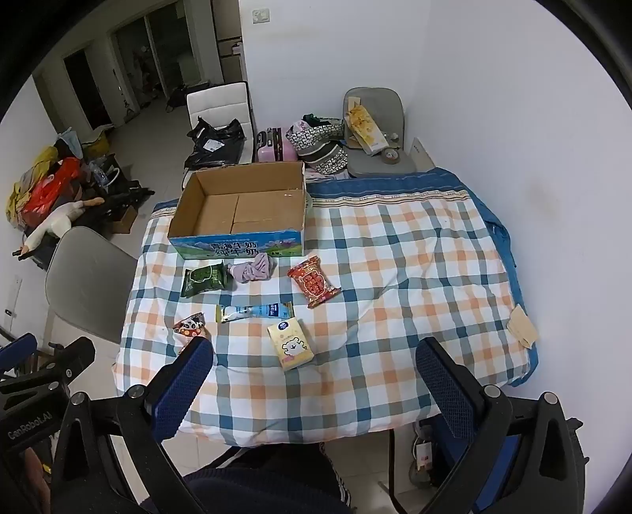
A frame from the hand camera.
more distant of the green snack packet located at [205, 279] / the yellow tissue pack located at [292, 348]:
The green snack packet
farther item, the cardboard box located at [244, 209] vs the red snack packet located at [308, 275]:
The cardboard box
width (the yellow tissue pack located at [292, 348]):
6.4 centimetres
